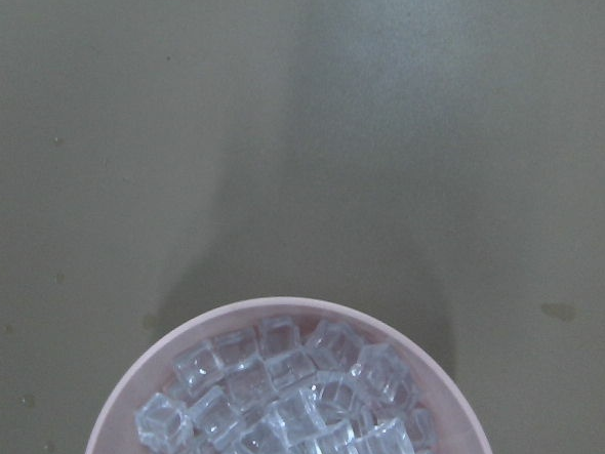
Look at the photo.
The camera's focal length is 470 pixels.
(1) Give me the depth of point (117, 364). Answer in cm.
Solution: Roughly 33.3 centimetres.
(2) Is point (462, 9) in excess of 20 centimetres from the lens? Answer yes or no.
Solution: yes
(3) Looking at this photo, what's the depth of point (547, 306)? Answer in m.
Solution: It's roughly 0.317 metres from the lens.
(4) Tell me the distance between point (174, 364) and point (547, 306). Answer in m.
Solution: Close to 0.240 metres.
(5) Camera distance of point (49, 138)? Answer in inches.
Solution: I'd estimate 13.8 inches.
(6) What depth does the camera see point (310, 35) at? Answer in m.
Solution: About 0.345 metres.
